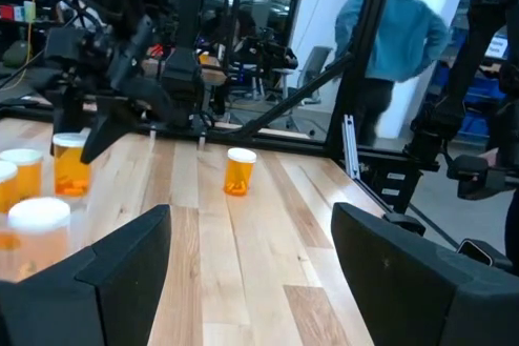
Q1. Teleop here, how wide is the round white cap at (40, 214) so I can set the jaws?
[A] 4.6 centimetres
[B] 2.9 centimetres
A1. A

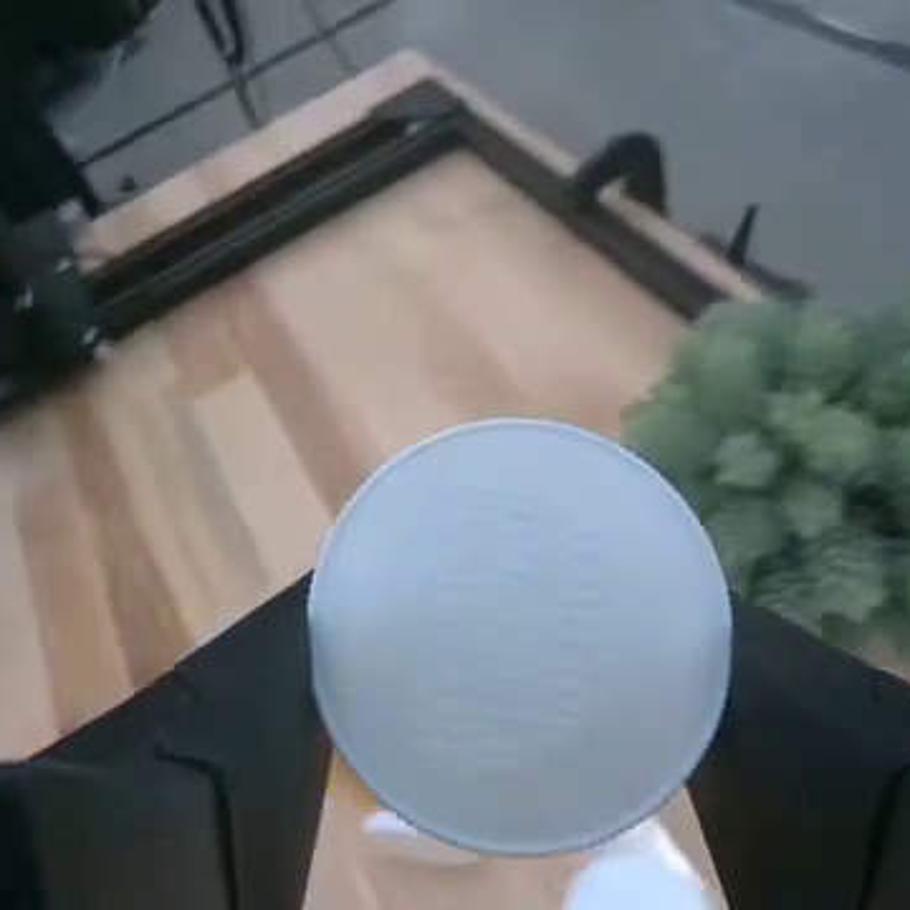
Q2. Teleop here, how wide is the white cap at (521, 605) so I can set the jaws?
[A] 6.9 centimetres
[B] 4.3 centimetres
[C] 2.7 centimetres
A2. B

